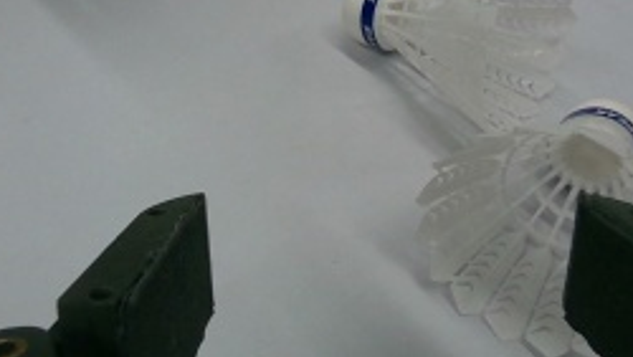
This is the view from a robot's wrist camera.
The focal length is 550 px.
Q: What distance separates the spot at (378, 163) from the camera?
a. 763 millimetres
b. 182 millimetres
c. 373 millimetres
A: b
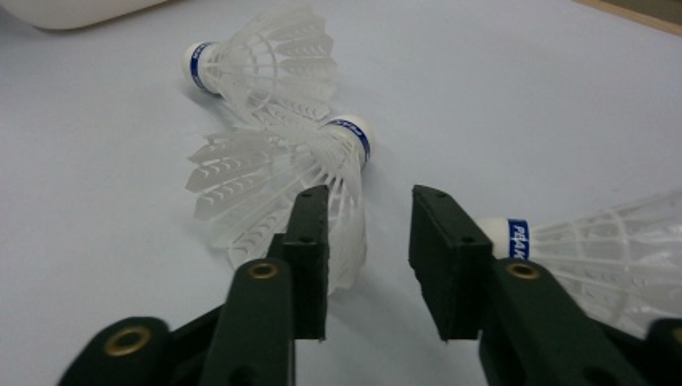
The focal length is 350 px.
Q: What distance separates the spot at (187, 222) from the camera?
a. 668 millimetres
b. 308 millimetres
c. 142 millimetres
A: c
